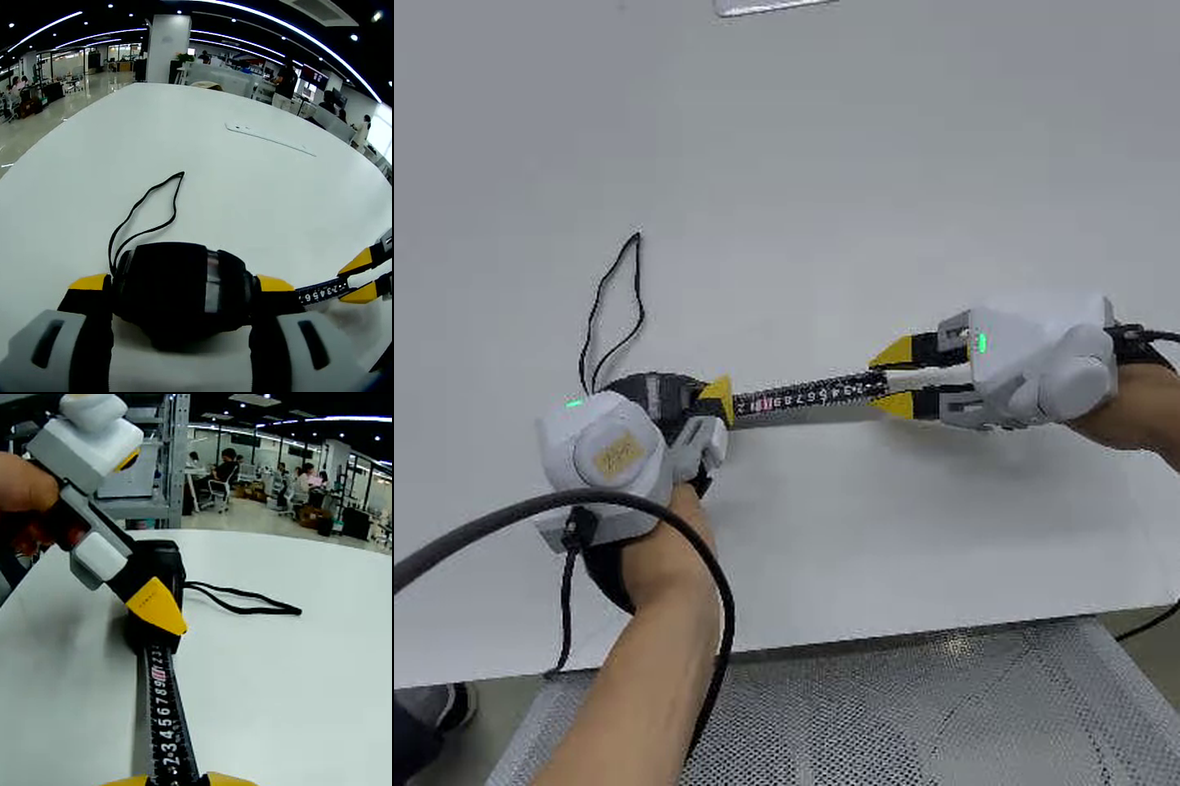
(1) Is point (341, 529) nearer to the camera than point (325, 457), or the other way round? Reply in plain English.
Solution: Point (341, 529), I think.
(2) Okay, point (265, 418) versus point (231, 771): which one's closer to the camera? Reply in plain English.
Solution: Point (231, 771), it seems.
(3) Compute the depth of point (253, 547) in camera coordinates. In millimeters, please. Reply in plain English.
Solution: Looks like 523 millimetres.
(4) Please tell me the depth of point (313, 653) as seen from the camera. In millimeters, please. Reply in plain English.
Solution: It's about 250 millimetres away.
